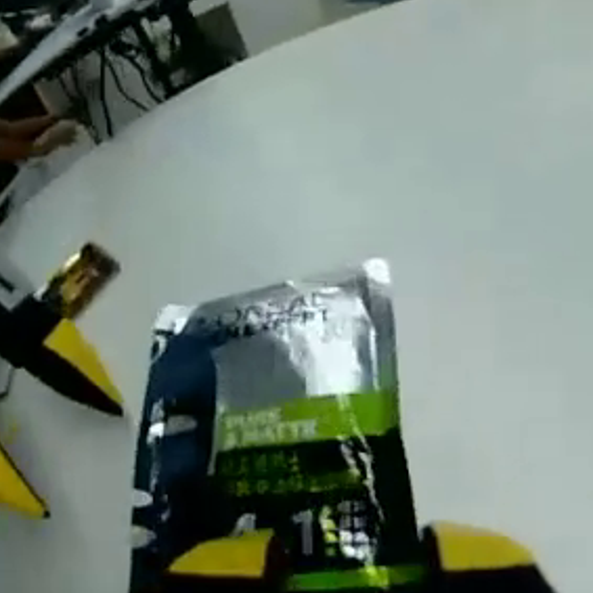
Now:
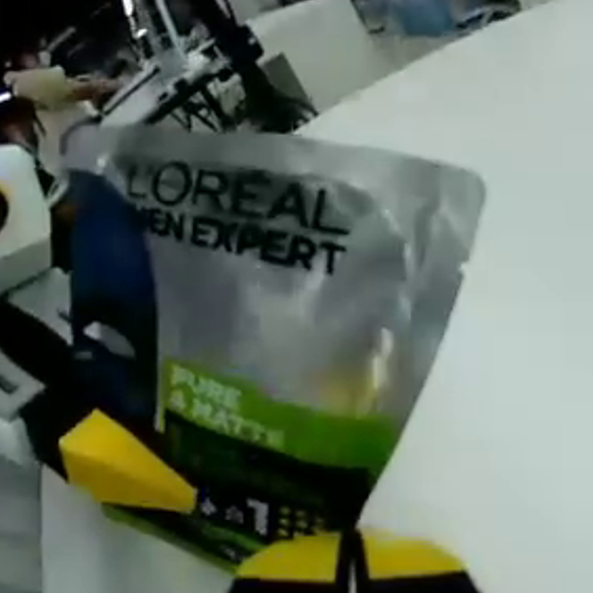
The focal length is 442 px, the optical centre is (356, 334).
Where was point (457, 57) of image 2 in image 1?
[396, 19]
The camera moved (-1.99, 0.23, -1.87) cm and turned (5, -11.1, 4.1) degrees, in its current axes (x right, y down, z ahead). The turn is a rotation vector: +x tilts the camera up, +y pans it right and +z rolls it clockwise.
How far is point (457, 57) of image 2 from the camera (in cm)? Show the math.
Match in image 1: (396, 19)
Lens distortion: too large to triangulate
Depth by eye: about 45.4 cm
